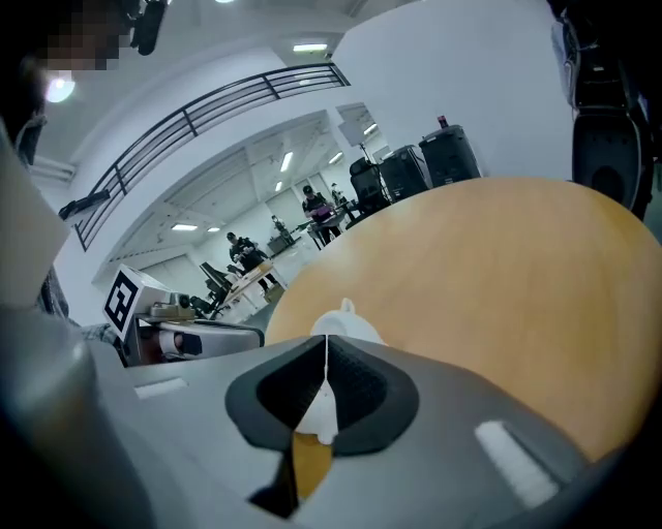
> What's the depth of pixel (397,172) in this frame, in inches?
73.5 inches or so.
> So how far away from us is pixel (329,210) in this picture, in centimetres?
It's 247.0 centimetres away.
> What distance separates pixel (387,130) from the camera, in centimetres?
Maybe 204.3 centimetres.
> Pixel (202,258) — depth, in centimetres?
I'd estimate 368.2 centimetres.
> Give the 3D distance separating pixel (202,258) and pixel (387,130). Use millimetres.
Around 5270 millimetres, point to point.
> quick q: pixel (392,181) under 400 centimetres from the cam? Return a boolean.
true
